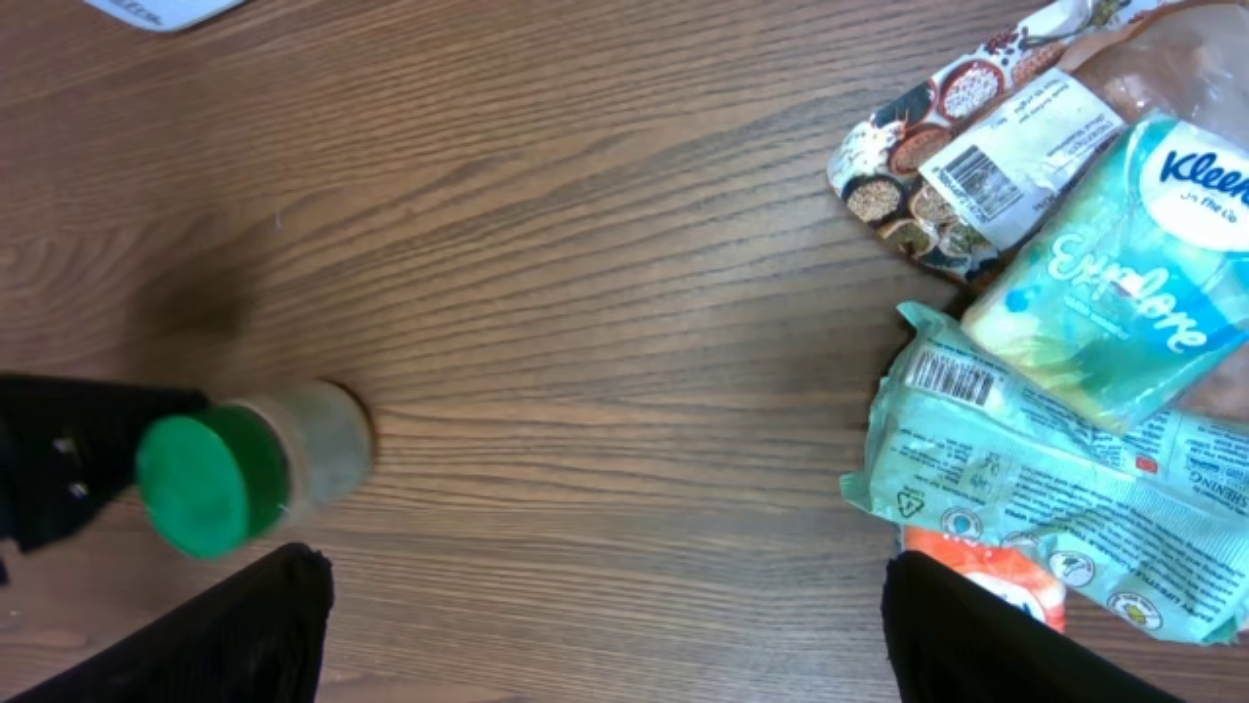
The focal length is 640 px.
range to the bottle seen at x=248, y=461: 26 cm
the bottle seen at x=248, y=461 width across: 6 cm
